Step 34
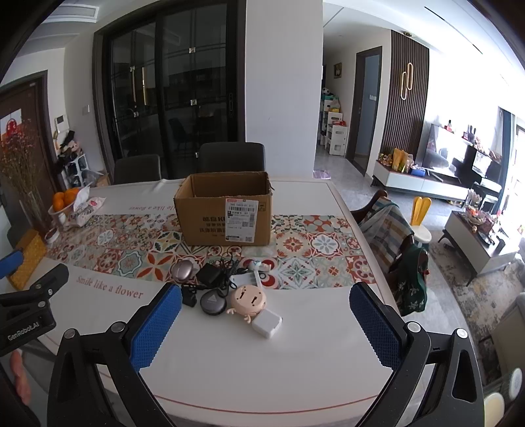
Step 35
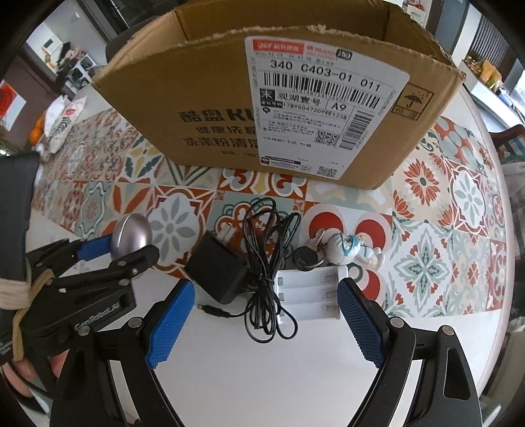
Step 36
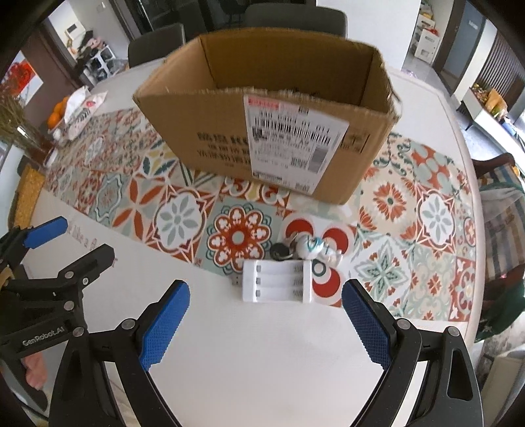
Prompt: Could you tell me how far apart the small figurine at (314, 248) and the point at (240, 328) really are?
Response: Around 121 mm.

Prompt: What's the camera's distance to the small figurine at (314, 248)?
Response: Around 202 mm.

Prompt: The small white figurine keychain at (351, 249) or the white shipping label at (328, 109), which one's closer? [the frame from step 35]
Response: The white shipping label.

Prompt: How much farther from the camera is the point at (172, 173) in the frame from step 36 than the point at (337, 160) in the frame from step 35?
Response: 139 mm.

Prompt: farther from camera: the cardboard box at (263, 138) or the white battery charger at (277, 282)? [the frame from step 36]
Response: The white battery charger.

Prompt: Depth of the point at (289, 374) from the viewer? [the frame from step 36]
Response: Around 186 mm.

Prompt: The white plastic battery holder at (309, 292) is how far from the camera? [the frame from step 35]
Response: Around 162 mm.

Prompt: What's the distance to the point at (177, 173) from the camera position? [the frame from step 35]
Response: Around 218 mm.

